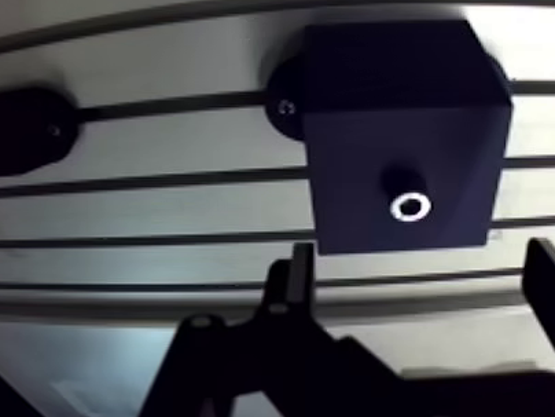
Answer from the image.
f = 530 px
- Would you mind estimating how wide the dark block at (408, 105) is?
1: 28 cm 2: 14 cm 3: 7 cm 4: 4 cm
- 3
